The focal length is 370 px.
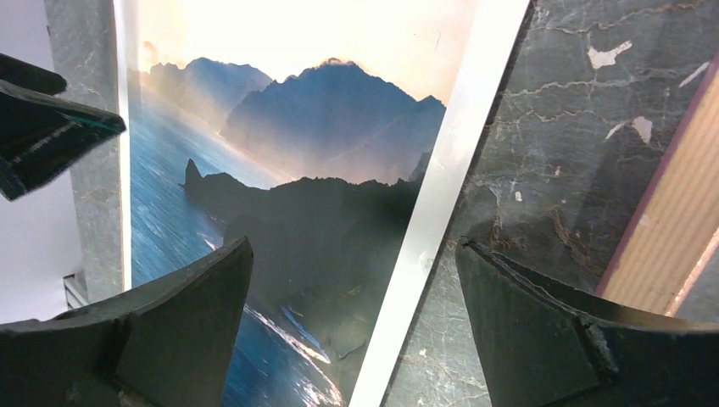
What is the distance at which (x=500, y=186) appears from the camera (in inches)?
5.44

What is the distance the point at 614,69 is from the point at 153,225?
334 mm

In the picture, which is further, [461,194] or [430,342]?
[430,342]

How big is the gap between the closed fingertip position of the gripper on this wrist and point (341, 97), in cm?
7.0

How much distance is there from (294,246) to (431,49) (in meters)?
0.128

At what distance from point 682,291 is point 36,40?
0.611 meters

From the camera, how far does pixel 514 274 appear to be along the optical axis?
102 mm

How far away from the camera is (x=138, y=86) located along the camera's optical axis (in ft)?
0.937

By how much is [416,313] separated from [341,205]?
63 mm

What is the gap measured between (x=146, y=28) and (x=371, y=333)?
0.261 m

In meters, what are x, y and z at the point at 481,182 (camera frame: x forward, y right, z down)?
(0.142, 0.048, -0.009)

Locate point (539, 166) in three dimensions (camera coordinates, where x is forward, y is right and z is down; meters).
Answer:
(0.129, 0.064, -0.013)

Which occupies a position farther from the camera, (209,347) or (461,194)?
(461,194)

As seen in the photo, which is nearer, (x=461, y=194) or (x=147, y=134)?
(x=461, y=194)

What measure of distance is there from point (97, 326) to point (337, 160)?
5.11 inches

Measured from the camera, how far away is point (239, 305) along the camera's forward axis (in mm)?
133

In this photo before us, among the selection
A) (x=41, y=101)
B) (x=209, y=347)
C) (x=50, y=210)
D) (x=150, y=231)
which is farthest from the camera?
(x=50, y=210)

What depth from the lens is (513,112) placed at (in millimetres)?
130

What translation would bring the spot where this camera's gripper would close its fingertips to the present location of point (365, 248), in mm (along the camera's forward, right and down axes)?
(31, 6, 5)

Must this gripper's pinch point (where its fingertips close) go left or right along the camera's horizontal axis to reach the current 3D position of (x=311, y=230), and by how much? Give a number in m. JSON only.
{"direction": "left", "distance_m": 0.024}

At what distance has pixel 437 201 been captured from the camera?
0.153 meters

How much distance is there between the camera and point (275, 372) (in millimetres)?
250

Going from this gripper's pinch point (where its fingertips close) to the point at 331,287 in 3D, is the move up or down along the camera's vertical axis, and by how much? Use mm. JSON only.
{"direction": "down", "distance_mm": 29}

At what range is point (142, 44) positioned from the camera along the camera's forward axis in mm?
269

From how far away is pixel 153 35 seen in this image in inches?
10.14

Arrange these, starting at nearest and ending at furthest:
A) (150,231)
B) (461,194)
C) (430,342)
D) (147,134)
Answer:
(461,194) → (430,342) → (147,134) → (150,231)

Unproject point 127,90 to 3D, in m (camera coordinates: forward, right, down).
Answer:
(0.297, -0.188, -0.094)
